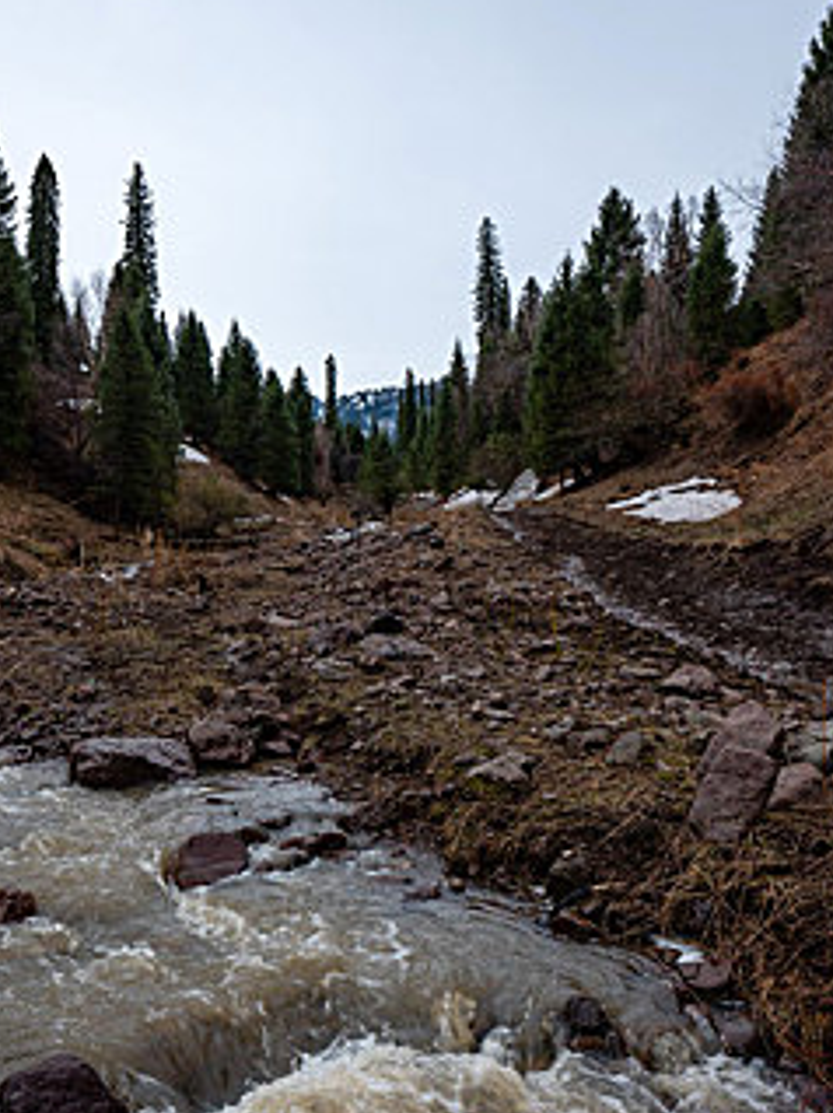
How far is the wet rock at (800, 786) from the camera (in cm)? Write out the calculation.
Endpoints: (769, 795), (826, 795)
Real size ≈ 29.8 cm
Size in pixels = 826 - 769 = 57 px
Focal length ≈ 720 px
Depth = focal length · real size / size in pixels = 720 · 29.8 / 57 = 376.4 cm
